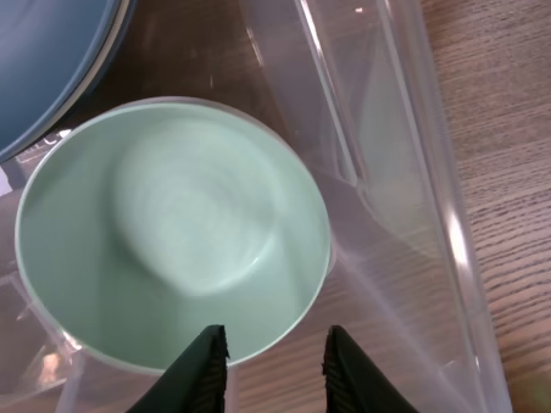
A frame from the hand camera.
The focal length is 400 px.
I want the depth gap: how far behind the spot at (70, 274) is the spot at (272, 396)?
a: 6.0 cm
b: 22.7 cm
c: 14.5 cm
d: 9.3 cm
d

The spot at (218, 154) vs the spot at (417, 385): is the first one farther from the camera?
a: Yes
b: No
b

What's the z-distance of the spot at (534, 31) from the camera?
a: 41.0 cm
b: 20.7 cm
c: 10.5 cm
b

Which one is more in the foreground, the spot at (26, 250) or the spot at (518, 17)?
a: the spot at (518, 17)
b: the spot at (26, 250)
b

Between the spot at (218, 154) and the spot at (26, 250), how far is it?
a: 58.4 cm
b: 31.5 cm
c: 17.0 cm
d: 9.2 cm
d

